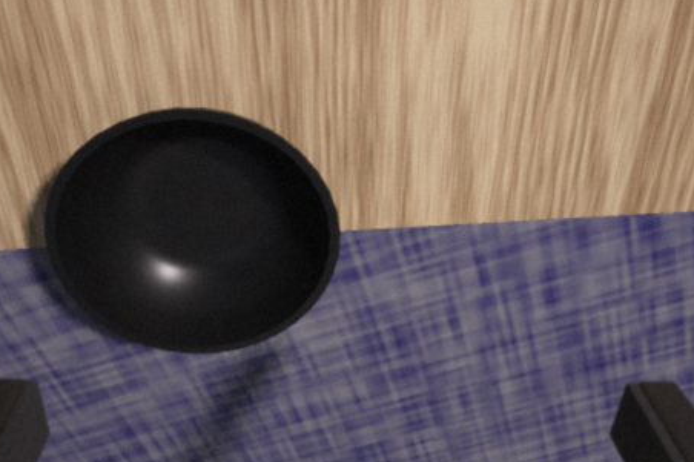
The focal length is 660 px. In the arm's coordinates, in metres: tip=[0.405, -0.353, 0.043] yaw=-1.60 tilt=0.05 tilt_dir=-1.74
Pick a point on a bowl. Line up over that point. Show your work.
Bowl: at (192, 231)
Where the gripper would land: (305, 173)
Offset right in the image ≈ -0.035 m
Offset up in the image ≈ -0.032 m
Image right, in the arm's axes = (cos(yaw), sin(yaw)) = (cos(-1.60), sin(-1.60)) = (-0.029, -1.000)
Image up, in the arm's axes = (-sin(yaw), cos(yaw)) = (1.000, -0.029)
Move = offset right · image right + offset up · image up = -0.035 · (-0.029, -1.000) + (-0.032) · (1.000, -0.029) = (-0.031, 0.036) m
Target = tip + move = (0.405, -0.353) + (-0.031, 0.036) = (0.374, -0.317) m
Length of the move = √((-0.031)² + 0.036²) = 0.048 m
Lined up before the move (within 0.02 m)? 0.048 ≥ 0.02, so no
